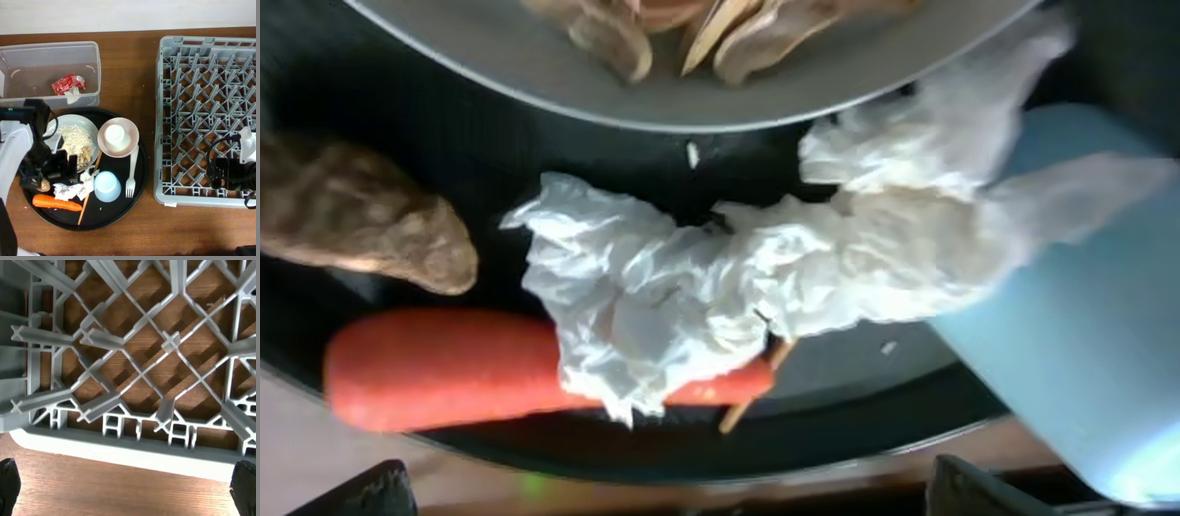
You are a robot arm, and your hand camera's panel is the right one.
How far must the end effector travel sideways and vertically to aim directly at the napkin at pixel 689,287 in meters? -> 0.004 m right; 0.011 m up
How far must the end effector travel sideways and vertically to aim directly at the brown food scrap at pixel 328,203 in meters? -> 0.072 m left; 0.041 m up
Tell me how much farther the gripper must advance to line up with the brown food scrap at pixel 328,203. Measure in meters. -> About 0.038 m
